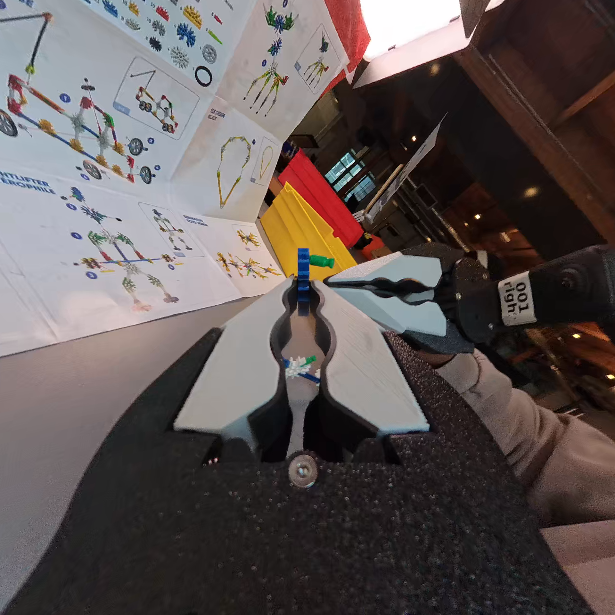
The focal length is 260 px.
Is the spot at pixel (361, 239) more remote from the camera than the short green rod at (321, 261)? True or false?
True
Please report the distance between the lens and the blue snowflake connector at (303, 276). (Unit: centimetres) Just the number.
13.4
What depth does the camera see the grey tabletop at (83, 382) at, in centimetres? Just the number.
14.2
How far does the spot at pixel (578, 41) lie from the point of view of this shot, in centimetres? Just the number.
240.1
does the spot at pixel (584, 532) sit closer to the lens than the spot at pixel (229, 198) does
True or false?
True
